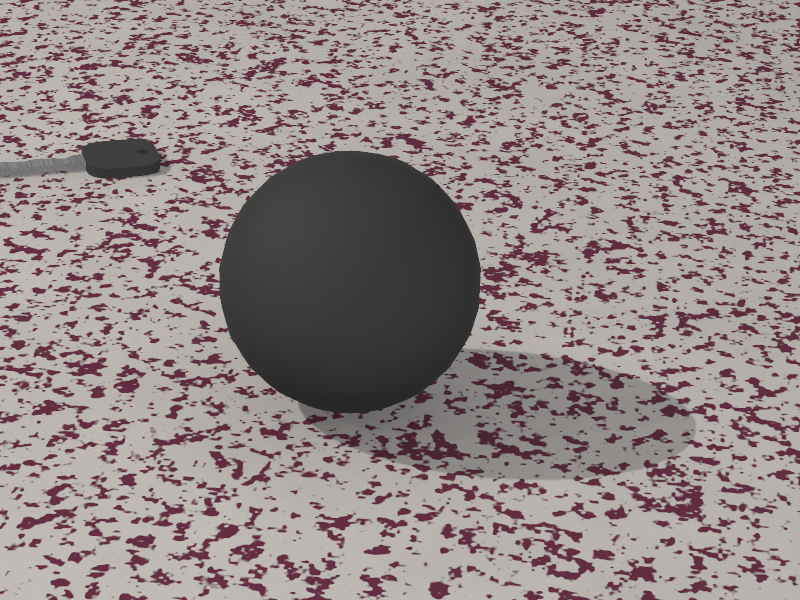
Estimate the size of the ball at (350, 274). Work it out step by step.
Physical size ≈ 6.5 cm
Edges: (350, 151), (350, 412)
Size in pixels = 412 − 151 = 261 px
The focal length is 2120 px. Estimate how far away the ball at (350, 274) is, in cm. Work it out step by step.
Distance from the camera = focal length × physical size / size in pixels = 2120 × 6.5 / 261 = 52.8 cm
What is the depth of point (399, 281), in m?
0.51
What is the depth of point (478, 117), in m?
0.74
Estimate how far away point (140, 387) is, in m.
0.56
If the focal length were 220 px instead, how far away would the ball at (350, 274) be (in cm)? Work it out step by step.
Distance from the camera = focal length × physical size / size in pixels = 220 × 6.5 / 261 = 5.5 cm
